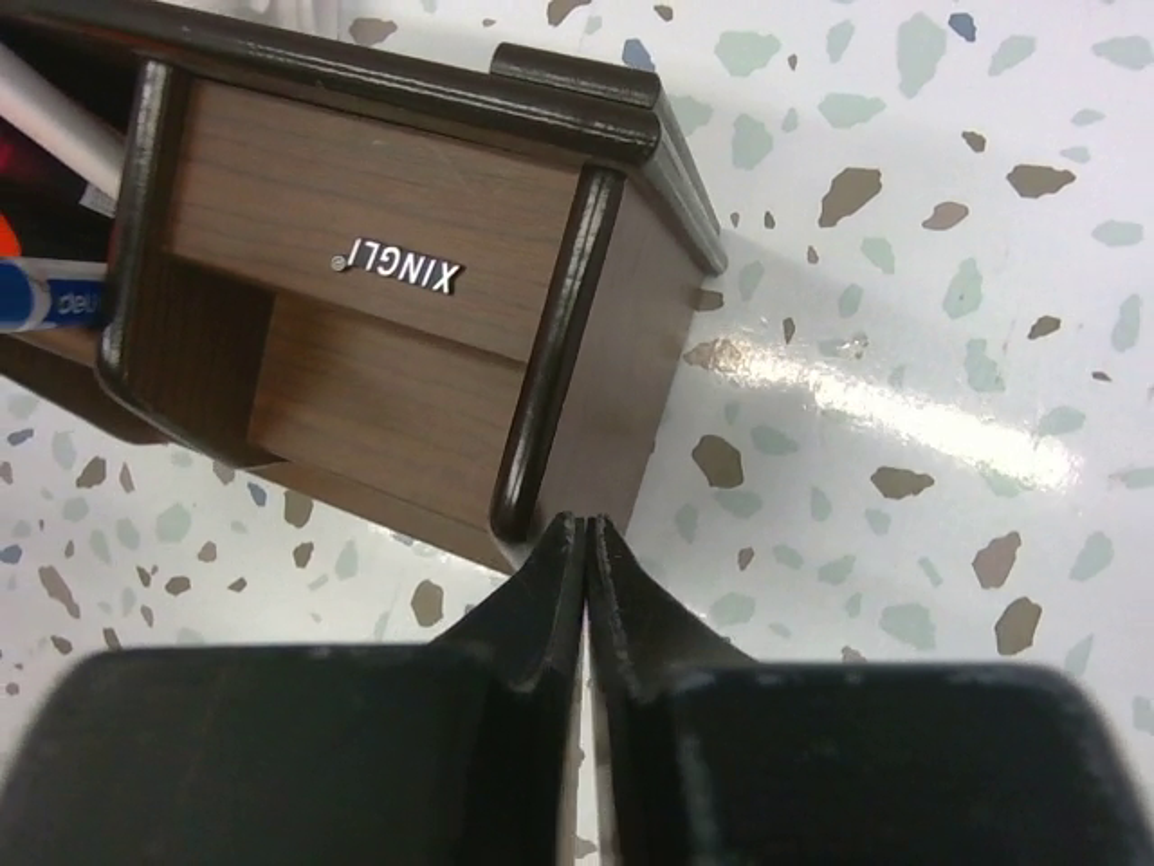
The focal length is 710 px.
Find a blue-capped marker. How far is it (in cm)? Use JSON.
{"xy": [45, 293], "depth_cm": 14.2}
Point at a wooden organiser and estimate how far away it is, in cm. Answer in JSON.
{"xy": [491, 406], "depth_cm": 18.4}
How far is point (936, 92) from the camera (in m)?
0.234
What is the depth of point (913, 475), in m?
0.241
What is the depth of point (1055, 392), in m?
0.230
